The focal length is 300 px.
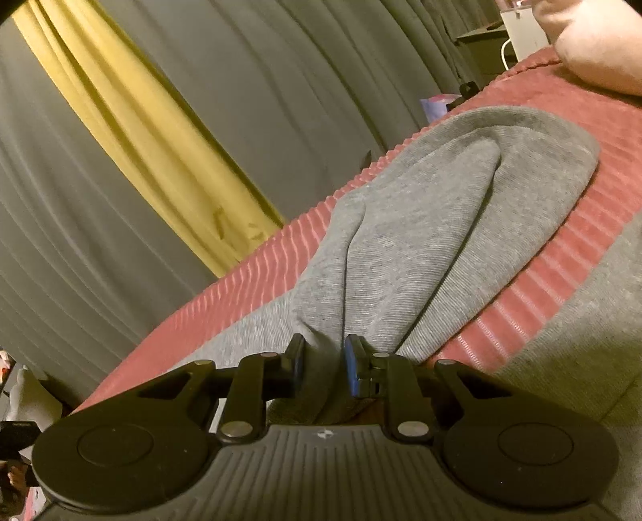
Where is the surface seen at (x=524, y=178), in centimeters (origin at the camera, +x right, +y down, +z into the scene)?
(12.7, -6.1, 15.1)

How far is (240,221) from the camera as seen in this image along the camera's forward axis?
933 mm

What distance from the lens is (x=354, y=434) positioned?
0.057 metres

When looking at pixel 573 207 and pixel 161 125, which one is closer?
pixel 573 207

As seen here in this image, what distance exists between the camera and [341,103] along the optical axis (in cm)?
82.8

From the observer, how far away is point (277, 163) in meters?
0.871

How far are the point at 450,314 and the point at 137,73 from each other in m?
1.013

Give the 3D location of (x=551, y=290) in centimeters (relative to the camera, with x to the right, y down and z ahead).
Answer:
(11.5, 0.8, 11.9)

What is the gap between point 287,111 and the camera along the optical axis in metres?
0.803

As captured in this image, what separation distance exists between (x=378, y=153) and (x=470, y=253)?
888 millimetres

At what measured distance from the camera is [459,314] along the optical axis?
0.442ft

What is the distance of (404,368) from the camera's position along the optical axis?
3.38 inches

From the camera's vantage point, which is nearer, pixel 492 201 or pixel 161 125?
pixel 492 201

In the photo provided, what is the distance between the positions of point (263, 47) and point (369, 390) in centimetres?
96.2

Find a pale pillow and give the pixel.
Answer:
(593, 44)

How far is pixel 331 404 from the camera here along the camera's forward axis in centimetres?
12.3

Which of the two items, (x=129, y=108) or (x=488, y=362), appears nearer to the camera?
(x=488, y=362)

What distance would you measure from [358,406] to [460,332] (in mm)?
63
